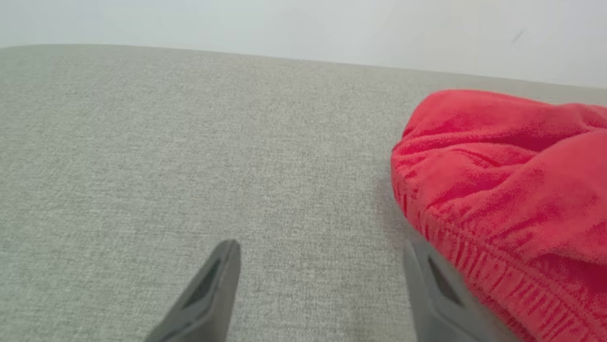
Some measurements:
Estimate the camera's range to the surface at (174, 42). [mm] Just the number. 558
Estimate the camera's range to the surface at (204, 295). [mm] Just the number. 86
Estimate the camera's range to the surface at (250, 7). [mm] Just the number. 536
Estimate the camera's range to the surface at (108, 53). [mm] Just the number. 373
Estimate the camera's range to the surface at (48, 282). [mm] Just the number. 157
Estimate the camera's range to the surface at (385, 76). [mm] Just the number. 346
